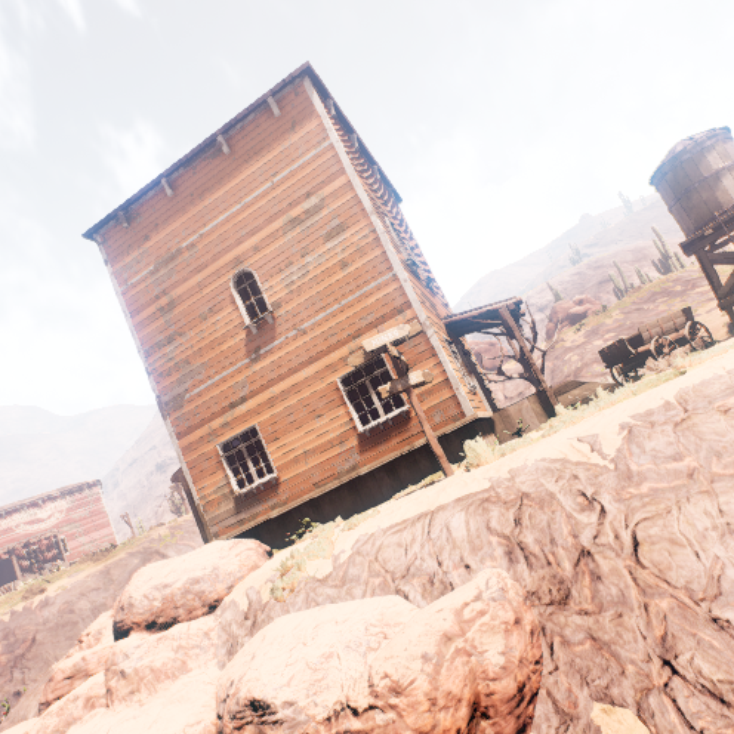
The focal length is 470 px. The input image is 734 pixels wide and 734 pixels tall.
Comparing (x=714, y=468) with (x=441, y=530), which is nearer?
(x=714, y=468)

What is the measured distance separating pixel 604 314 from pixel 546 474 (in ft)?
99.2

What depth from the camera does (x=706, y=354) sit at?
7254mm

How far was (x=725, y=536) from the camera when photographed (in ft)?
12.3

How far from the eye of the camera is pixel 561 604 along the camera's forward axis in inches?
164

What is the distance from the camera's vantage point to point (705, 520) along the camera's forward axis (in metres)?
3.94

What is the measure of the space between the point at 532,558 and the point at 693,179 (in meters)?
16.0

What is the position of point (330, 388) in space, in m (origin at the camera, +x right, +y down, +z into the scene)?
(-0.89, 0.58, 12.21)

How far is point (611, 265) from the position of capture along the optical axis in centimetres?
6133

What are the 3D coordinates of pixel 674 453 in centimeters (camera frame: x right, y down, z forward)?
(308, 87, 450)

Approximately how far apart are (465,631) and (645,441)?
8.86 ft

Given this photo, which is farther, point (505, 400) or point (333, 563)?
point (505, 400)

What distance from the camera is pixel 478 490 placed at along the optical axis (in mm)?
5774

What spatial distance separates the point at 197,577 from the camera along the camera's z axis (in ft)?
25.2

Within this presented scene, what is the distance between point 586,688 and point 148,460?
86.7m

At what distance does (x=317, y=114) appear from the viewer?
42.7 feet

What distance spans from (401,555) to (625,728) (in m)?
2.90

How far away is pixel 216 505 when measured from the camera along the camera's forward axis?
43.1 feet

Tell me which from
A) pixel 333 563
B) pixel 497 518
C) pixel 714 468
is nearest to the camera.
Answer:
pixel 714 468

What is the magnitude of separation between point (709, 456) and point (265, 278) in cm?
1120

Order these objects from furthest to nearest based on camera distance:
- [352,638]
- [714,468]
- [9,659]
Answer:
[9,659] > [352,638] > [714,468]

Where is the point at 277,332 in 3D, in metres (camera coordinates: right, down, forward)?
(-2.35, -0.90, 12.92)

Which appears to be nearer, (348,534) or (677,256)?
(348,534)
